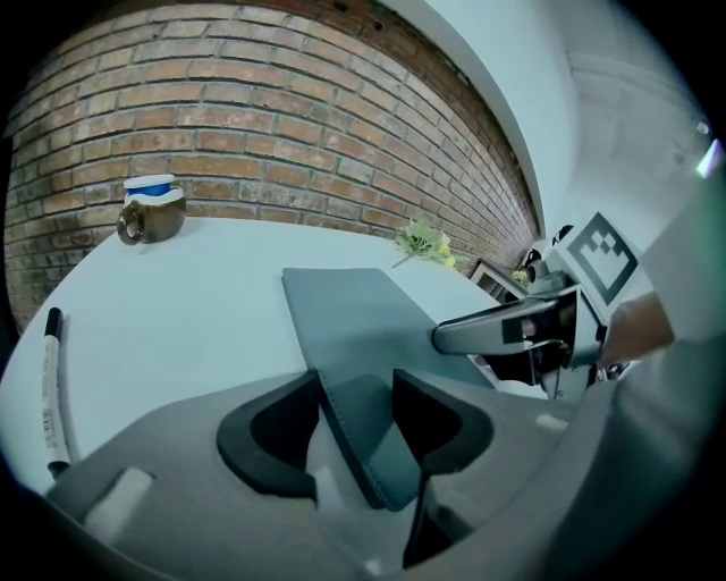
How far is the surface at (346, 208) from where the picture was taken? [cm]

51.1 centimeters

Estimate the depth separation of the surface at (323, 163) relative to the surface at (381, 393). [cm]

29.5 centimeters

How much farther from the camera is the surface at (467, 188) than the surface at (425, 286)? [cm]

37.4 centimeters

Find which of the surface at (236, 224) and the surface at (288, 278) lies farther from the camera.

The surface at (236, 224)

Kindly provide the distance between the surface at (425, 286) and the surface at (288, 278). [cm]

24.4 centimeters

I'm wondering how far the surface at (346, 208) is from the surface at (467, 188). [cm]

63.6 centimeters

